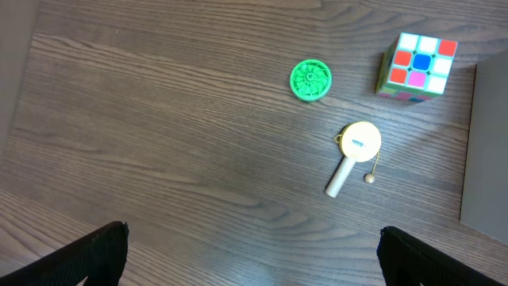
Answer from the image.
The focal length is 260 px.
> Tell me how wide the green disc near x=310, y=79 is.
About 2.1 inches
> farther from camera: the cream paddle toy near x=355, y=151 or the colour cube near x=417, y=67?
The cream paddle toy
